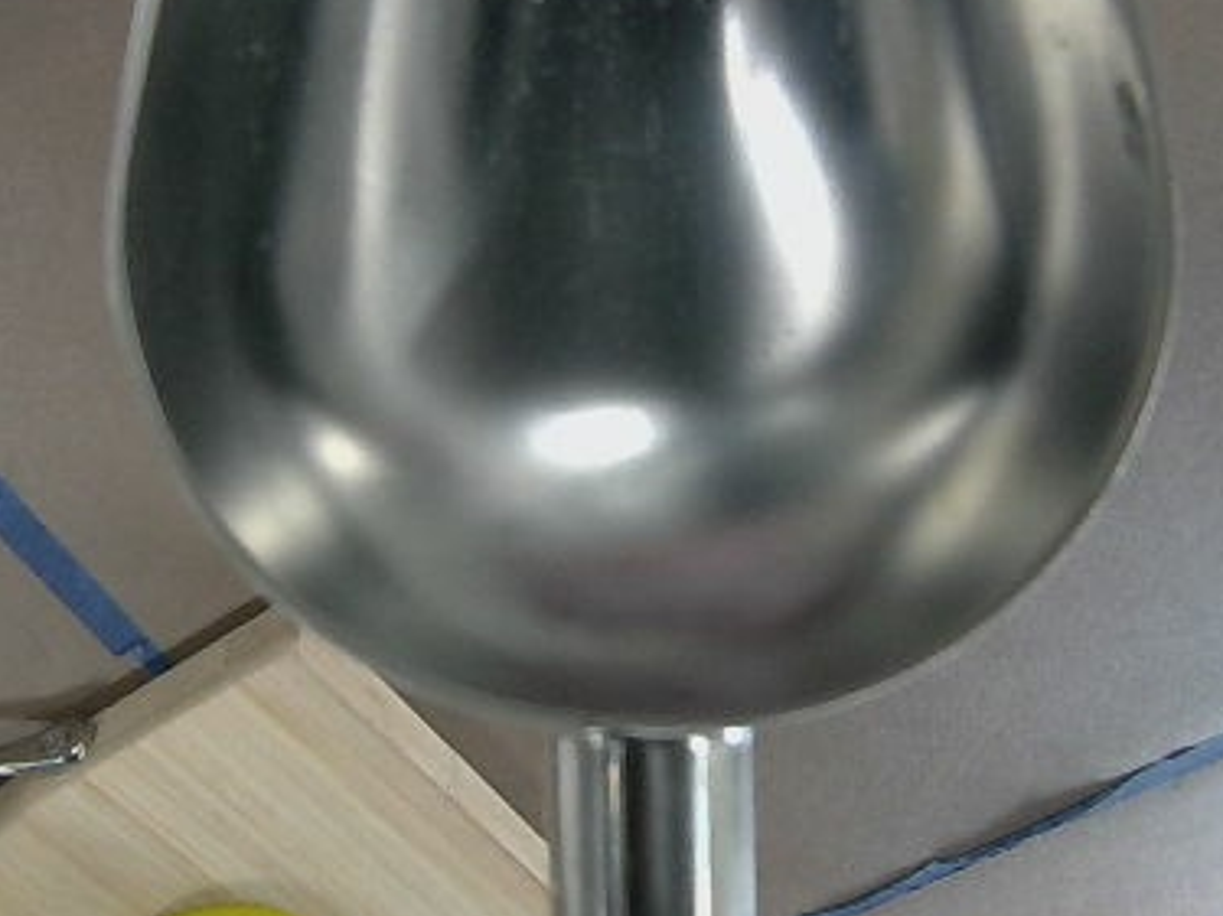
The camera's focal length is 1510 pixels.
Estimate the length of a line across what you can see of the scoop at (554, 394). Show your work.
Actual size ≈ 7.7 cm
Edges: (158, 394), (1143, 394)
Size in pixels = 1143 - 158 = 985 px
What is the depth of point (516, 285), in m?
0.095
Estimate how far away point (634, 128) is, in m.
0.093
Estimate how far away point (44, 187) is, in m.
0.299
